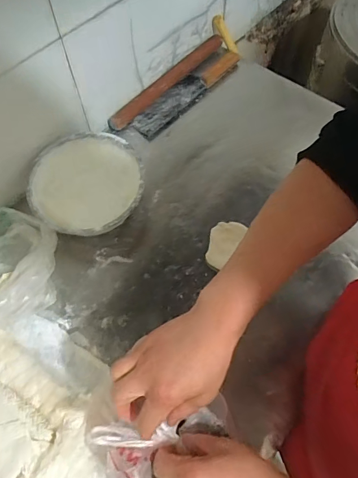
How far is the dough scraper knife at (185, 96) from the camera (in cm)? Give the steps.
Edges: (139, 133), (234, 53)
Physical span parallel to the image plane: about 28.2 cm
Span in the image = sqrt((234 - 139)^2 + (133 - 53)^2) = 124 px
Focal length: about 380 px
Distance = focal length * physical span / span in the image = 380 * 28.2 / 124 = 86.4 cm
